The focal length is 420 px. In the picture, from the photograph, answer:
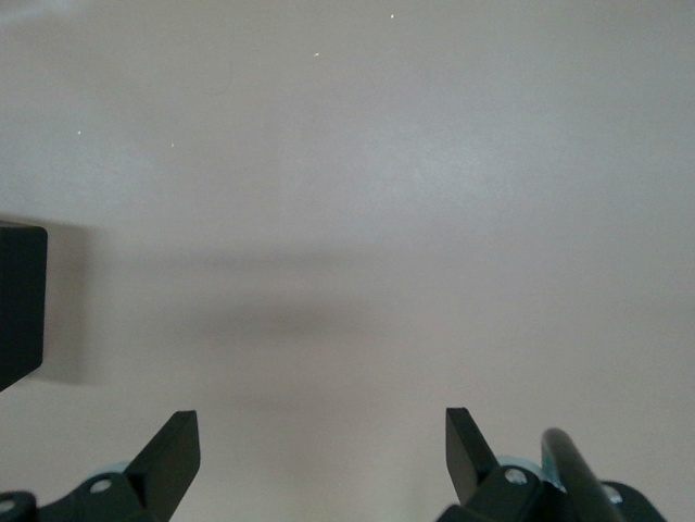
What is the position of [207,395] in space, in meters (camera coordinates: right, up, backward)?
(-0.224, -0.209, -0.660)

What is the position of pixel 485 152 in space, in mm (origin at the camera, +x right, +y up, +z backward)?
(191, 154, -589)

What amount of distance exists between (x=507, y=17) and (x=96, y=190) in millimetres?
635

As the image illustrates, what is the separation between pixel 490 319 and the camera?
62.2 cm

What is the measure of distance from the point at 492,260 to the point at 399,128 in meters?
0.231

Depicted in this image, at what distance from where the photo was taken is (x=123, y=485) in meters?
0.107

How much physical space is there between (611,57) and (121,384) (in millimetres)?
867

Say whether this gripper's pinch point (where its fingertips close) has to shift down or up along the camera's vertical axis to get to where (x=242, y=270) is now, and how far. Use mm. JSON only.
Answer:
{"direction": "up", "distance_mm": 49}

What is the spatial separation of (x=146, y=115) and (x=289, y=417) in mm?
499

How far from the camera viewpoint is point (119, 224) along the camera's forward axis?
0.628 metres

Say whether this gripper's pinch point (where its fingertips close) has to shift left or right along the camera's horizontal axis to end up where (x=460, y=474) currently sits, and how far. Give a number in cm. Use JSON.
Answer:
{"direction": "right", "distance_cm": 4.7}

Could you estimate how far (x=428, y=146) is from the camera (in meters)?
0.592

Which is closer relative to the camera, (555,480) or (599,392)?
(555,480)

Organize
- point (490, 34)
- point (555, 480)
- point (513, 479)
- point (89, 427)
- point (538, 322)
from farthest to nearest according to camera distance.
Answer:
point (89, 427), point (538, 322), point (490, 34), point (555, 480), point (513, 479)

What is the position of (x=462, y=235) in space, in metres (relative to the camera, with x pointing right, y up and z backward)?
(0.161, 0.039, -0.607)

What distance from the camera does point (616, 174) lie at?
23.04 inches

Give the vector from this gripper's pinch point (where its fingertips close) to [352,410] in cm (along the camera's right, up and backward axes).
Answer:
(1.4, -17.0, -48.8)

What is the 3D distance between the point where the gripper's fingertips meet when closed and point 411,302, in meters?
0.471

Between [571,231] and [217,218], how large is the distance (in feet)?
1.685

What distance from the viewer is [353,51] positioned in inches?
22.74

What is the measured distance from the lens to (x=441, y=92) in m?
0.581

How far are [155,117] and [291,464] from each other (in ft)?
1.865

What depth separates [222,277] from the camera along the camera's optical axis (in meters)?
0.632

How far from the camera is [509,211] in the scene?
23.59 inches

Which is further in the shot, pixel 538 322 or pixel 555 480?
pixel 538 322

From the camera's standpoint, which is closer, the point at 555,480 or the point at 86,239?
the point at 555,480

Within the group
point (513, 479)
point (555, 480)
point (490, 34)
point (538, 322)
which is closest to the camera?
point (513, 479)
